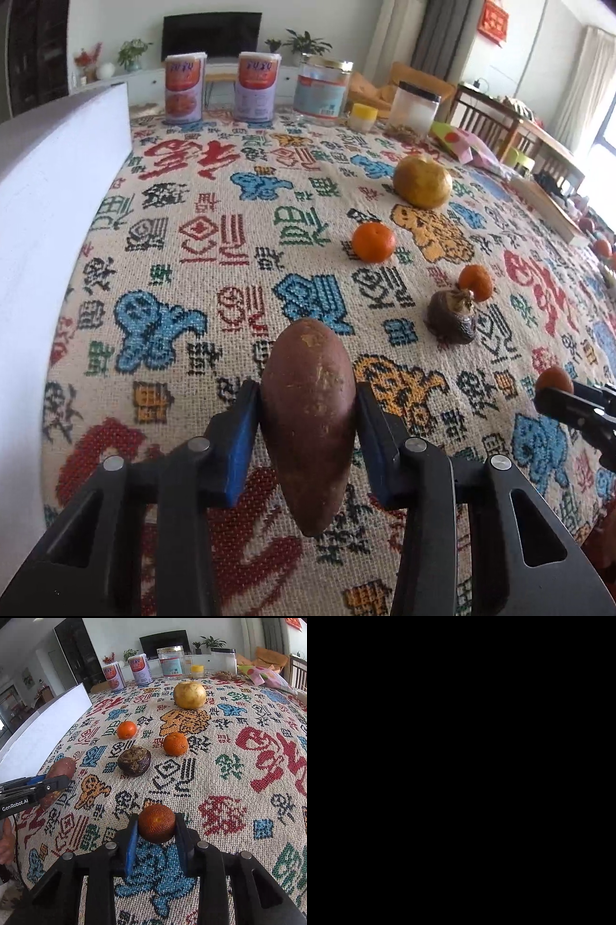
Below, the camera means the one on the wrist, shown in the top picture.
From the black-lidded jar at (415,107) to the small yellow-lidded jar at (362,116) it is 4 inches.
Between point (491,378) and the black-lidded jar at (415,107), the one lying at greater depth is the black-lidded jar at (415,107).
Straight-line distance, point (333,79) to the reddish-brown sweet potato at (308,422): 19 inches.
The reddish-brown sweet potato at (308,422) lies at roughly 4 inches from the camera.
